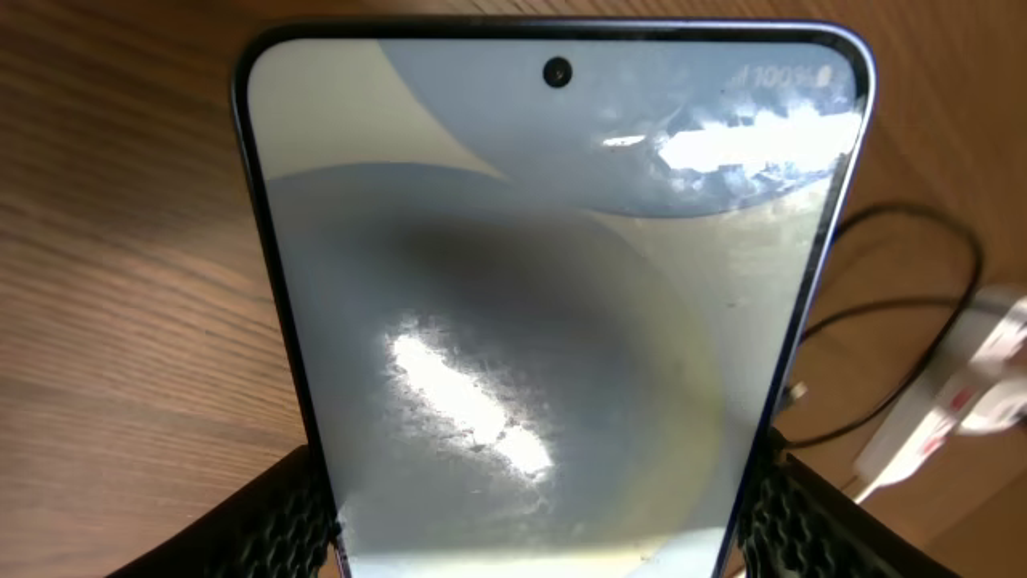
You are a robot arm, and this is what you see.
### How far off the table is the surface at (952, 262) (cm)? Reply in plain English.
The surface at (952, 262) is 0.0 centimetres above the table.

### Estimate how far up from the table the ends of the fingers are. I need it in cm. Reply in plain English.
To bring its tips level with the table, the hand must descend 13.5 centimetres.

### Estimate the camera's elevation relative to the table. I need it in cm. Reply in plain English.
The lens's height over the table is 19.2 centimetres.

